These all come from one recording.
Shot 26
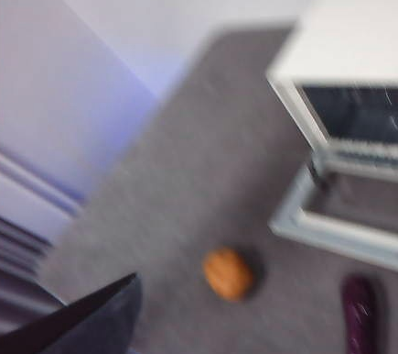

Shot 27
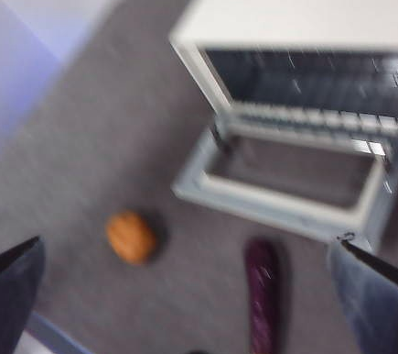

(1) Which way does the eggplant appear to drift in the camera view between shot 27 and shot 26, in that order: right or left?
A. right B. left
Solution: A
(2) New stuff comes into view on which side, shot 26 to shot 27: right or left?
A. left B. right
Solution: B
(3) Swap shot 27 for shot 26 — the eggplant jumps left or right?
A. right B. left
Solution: A
